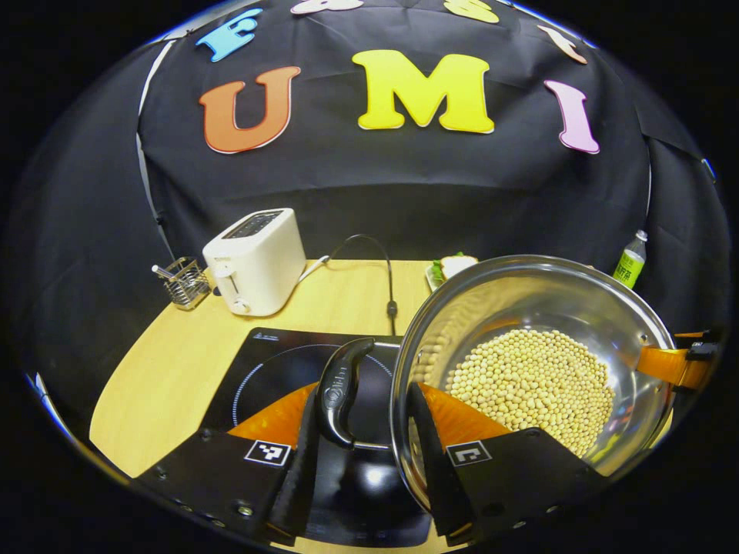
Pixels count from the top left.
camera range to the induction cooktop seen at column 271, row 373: 10.0 inches
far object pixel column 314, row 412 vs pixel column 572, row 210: Pixel column 572, row 210
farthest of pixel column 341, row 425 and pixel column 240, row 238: Pixel column 240, row 238
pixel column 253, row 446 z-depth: 2.4 inches
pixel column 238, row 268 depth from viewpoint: 13.6 inches
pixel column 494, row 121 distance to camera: 17.3 inches
